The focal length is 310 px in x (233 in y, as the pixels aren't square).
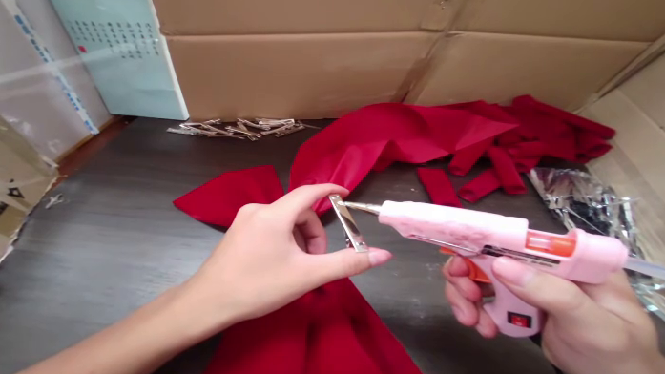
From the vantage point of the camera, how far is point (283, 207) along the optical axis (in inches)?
7.66

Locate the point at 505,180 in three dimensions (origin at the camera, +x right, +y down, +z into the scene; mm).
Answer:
(201, -11, 428)

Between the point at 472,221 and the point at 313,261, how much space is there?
88 mm

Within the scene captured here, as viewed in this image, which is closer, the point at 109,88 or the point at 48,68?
the point at 48,68

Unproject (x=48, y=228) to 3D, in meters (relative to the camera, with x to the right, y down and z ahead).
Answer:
(-0.292, 0.059, 0.266)

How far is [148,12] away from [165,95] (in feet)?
0.46

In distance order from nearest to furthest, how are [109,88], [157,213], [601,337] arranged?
1. [601,337]
2. [157,213]
3. [109,88]

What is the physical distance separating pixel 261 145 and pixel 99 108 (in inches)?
11.37

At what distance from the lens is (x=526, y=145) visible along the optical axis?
0.49m

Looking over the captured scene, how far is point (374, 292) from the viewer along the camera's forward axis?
287 millimetres

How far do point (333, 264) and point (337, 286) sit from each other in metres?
0.07

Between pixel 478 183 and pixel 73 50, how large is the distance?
22.94 inches

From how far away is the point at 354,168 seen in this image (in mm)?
377

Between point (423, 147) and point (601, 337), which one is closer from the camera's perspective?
point (601, 337)

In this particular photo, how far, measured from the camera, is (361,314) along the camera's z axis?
0.24m

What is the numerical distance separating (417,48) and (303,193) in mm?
364

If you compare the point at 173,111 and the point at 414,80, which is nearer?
the point at 173,111

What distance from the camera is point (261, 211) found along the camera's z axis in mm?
188

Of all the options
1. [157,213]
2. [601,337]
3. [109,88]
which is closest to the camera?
[601,337]

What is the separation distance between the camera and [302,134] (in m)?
0.48

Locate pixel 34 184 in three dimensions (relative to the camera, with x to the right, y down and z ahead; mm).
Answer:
(-331, -3, 281)

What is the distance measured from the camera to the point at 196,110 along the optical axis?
43.7cm

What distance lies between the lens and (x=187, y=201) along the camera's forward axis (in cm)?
31.5
